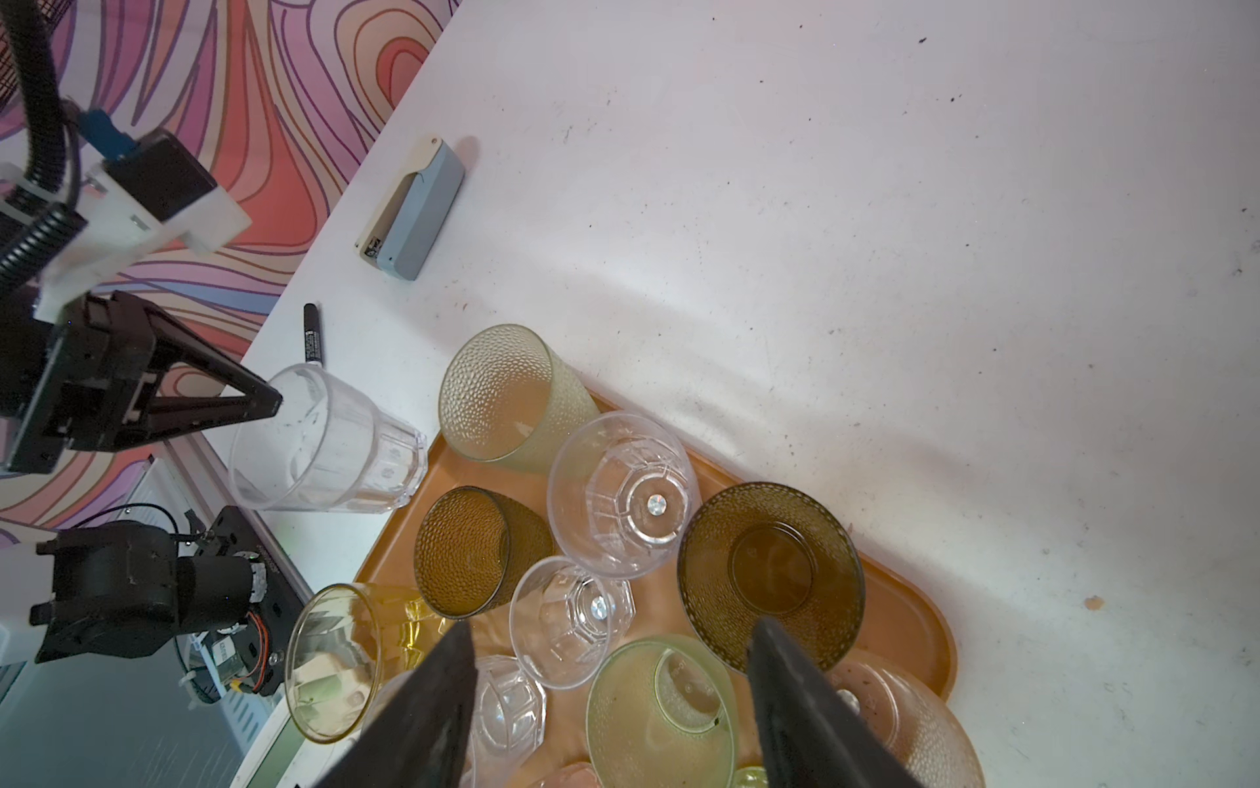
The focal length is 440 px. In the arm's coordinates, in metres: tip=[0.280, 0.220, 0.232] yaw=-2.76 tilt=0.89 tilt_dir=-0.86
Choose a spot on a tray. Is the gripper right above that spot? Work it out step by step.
Tray: pixel (903, 633)
Spot straight below the gripper: (698, 604)
Offset right in the picture: about 0.095 m
Offset up in the picture: about -0.018 m
Picture right, in the arm's axes = (cos(yaw), sin(yaw)) = (cos(-2.76), sin(-2.76)) = (-0.928, -0.372)
Picture up, in the arm's axes = (-sin(yaw), cos(yaw)) = (0.372, -0.928)
Move = offset right * picture right + offset up * picture up = 0.095 * (-0.928, -0.372) + (-0.018) * (0.372, -0.928) = (-0.095, -0.019) m
Target = tip + move = (0.280, 0.220) + (-0.095, -0.019) = (0.185, 0.201) m
Length of the move = sqrt((-0.095)^2 + (-0.019)^2) = 0.097 m
Lined up (within 0.02 m)? 0.097 >= 0.02, so no
